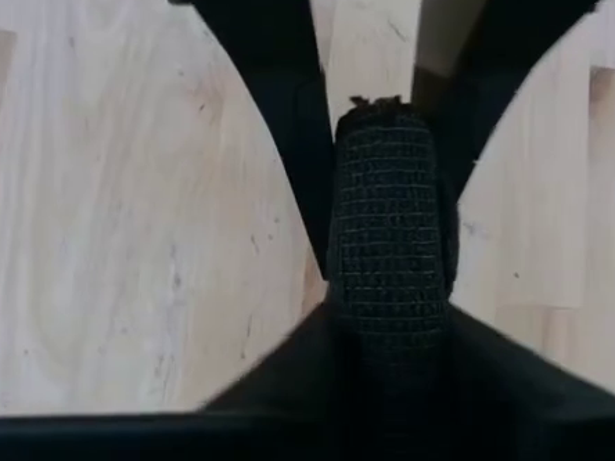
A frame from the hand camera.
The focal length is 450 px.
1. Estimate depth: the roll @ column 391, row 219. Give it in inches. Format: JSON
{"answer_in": 3.5}
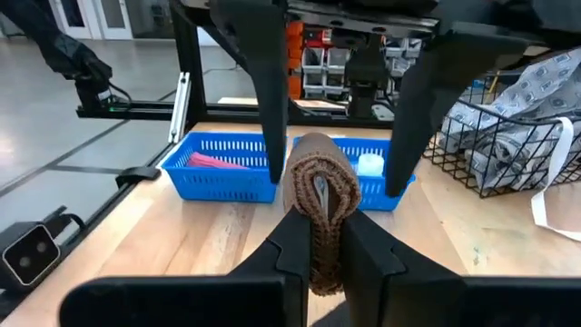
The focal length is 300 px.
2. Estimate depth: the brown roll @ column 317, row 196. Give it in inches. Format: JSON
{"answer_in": 3.6}
